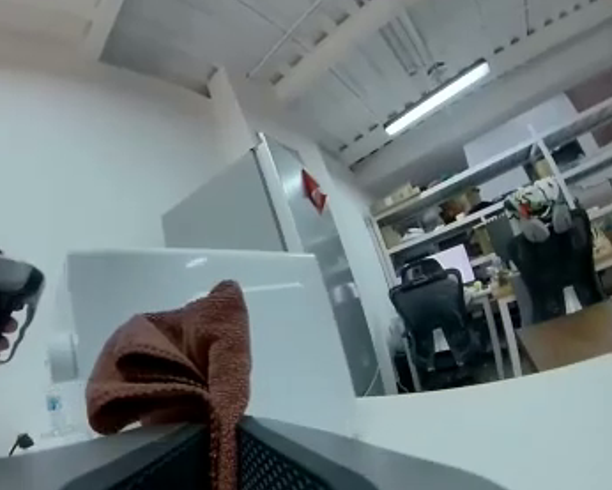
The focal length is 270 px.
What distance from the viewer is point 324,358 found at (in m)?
0.30

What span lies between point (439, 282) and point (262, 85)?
6.815 feet

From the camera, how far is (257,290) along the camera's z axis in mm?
258

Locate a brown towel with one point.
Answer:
(200, 306)

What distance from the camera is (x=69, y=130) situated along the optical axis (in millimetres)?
933

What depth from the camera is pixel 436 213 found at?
3.71 metres

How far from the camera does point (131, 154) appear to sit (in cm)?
116.7

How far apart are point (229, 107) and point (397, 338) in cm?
249.9

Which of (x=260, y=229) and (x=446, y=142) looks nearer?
(x=260, y=229)

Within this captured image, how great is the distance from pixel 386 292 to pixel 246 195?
2439 mm

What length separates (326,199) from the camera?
1087mm

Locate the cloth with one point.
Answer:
(225, 379)

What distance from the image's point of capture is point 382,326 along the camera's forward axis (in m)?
2.49

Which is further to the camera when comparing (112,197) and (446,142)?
(446,142)

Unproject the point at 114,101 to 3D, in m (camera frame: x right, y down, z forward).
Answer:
(-1.032, -0.880, 1.212)

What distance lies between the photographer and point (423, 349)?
1.82m

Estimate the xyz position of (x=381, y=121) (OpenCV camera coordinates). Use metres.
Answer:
(0.972, -1.536, 3.346)

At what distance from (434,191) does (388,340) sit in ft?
5.36
